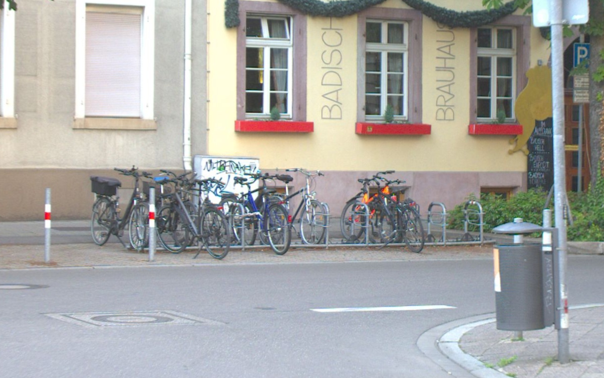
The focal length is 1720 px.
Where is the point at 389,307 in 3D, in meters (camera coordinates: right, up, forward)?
(0.84, -1.13, 16.50)

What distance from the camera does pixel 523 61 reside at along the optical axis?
110 feet

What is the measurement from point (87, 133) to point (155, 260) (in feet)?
20.7

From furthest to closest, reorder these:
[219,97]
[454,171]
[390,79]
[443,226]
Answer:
[390,79] → [454,171] → [219,97] → [443,226]

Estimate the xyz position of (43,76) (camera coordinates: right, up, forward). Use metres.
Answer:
(-4.29, 1.84, 28.29)

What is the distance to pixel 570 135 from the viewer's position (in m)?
37.6

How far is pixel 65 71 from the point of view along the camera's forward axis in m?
28.5

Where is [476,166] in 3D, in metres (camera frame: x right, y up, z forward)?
(3.28, 0.42, 32.43)

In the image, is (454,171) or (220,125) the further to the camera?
(454,171)

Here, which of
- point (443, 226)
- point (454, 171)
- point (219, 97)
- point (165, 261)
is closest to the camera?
point (165, 261)

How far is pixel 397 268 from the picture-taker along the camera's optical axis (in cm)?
2226

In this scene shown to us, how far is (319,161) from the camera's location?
30.8 metres

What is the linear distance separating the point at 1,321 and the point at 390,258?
10581 millimetres

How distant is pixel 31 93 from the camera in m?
28.2

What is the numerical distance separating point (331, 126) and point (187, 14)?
11.3ft

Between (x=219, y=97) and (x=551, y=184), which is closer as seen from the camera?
(x=219, y=97)

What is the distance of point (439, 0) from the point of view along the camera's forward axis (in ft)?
105

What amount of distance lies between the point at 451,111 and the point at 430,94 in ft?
1.73

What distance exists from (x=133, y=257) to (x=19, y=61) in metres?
6.29

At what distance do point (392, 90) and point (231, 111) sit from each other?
9044 millimetres

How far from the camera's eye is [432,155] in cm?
3191

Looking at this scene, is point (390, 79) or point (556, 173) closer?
point (556, 173)

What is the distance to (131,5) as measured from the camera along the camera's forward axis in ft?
95.3
